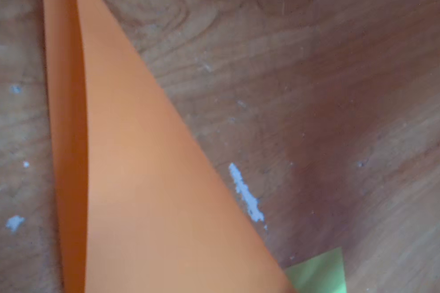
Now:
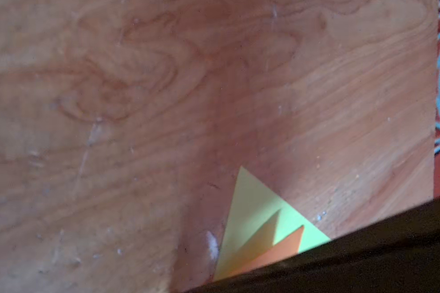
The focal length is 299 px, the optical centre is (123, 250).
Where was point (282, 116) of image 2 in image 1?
[305, 58]
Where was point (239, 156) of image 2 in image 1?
[260, 93]
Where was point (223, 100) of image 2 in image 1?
[237, 40]
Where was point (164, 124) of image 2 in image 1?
[179, 59]
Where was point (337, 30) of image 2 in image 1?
out of view
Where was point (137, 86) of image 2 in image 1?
[151, 25]
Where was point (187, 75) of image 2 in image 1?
[199, 15]
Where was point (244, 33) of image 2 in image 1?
out of view
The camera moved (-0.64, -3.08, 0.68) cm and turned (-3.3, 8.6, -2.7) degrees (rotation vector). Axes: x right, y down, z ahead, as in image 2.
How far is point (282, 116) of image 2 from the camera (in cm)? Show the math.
Same point in image 1: (305, 58)
Lens distortion: small, but non-square pixels can throw off triangulation
Estimated depth ≈ 14.0 cm
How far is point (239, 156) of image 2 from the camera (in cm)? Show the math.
Same point in image 1: (260, 93)
Lens distortion: small, but non-square pixels can throw off triangulation
Estimated depth ≈ 12.4 cm
